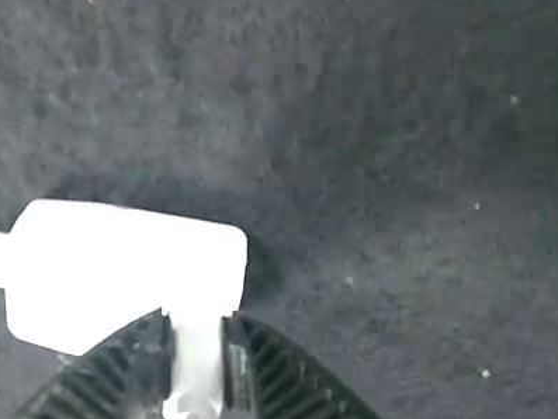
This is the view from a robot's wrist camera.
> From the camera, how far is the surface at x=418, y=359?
About 6.3 inches.
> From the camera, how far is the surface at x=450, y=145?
About 5.1 inches.
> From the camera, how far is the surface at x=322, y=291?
About 5.8 inches.
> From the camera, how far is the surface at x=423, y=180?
About 5.3 inches.
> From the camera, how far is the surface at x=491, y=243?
About 5.6 inches.
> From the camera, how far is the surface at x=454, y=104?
About 4.9 inches.
